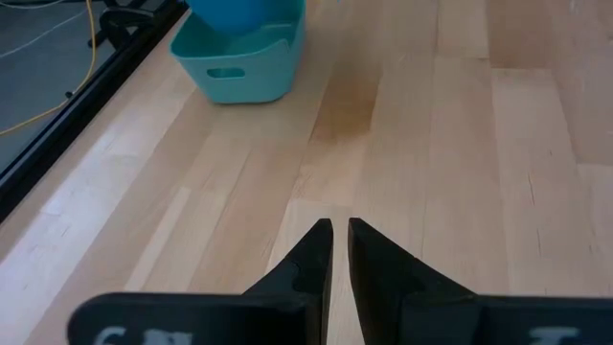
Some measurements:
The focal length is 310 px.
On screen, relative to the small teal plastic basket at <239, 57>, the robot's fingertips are lower.
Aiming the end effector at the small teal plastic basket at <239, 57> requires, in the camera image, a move up.
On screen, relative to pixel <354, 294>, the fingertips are higher.
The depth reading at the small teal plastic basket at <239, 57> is 235 millimeters.
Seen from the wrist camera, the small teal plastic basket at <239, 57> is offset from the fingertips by 63 millimeters to the left.
